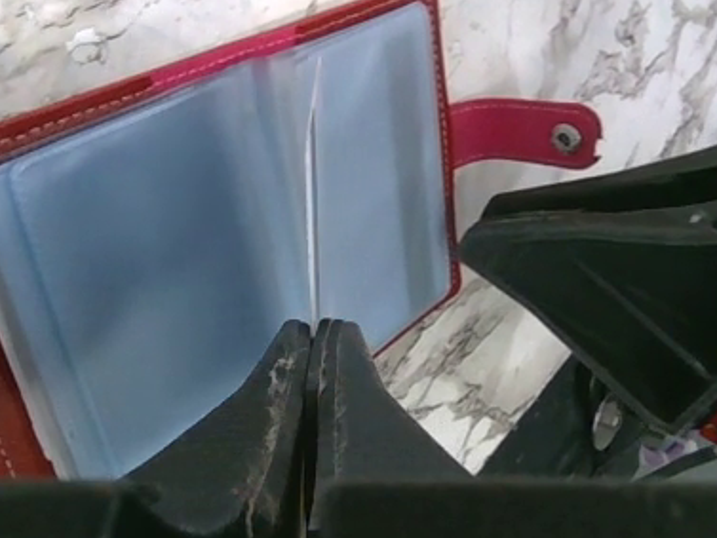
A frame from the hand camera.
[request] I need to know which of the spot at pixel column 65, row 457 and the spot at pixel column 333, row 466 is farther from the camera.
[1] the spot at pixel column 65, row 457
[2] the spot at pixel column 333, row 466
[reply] [1] the spot at pixel column 65, row 457
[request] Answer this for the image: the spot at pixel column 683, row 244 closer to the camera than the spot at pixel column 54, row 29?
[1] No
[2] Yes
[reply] [1] No
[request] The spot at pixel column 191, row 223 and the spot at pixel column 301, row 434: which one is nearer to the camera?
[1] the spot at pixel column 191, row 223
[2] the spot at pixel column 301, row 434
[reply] [2] the spot at pixel column 301, row 434
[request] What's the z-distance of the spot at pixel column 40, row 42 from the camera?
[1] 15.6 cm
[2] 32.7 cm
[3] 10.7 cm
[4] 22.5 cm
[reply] [1] 15.6 cm
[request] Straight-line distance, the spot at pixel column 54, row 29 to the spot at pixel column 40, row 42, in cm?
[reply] 0.4 cm
